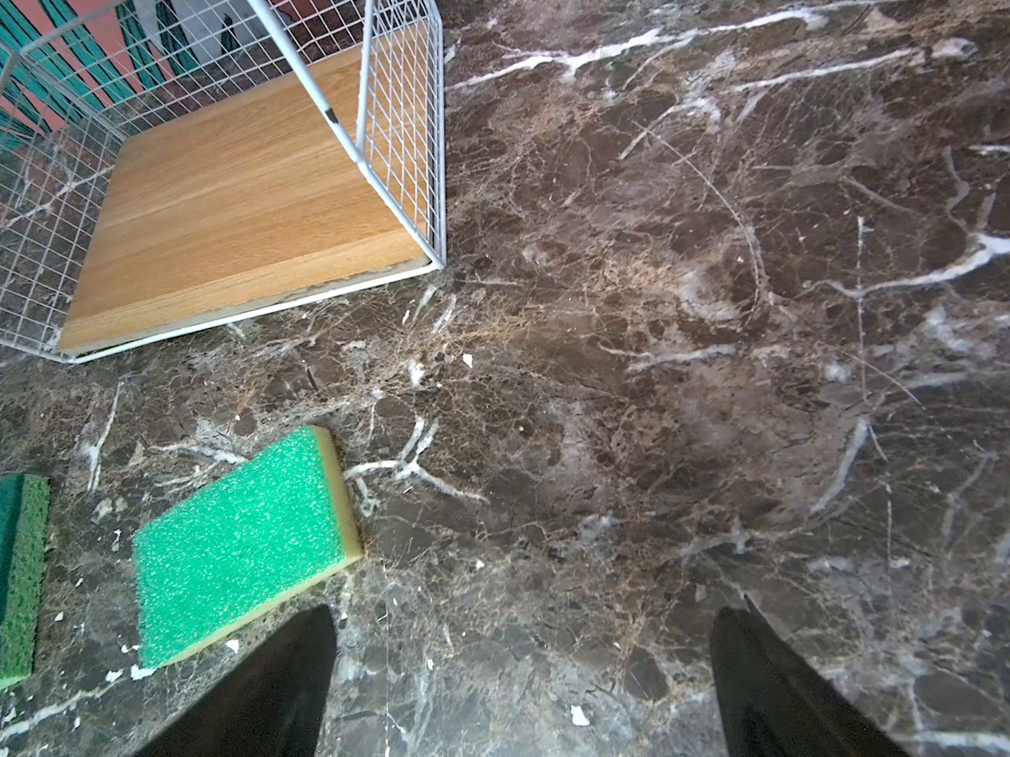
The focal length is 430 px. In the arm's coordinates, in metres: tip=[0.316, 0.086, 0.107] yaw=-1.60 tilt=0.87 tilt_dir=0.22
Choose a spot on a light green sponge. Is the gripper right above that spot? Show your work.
Light green sponge: pixel (240, 543)
Going straight down, the gripper lands at: (579, 601)
Gap right in the image ≈ -0.166 m
Gap up in the image ≈ 0.024 m
Image right, in the arm's axes = (cos(yaw), sin(yaw)) = (cos(-1.60), sin(-1.60)) = (-0.029, -1.000)
Image up, in the arm's axes = (-sin(yaw), cos(yaw)) = (1.000, -0.029)
Move = gap right × image right + gap up × image up = -0.166 × (-0.029, -1.000) + 0.024 × (1.000, -0.029) = (0.029, 0.165) m
Target = tip + move = (0.316, 0.086) + (0.029, 0.165) = (0.345, 0.251) m
Length of the move = √(0.029² + 0.165²) = 0.168 m
Lined up (within 0.02 m)? 0.168 ≥ 0.02, so no
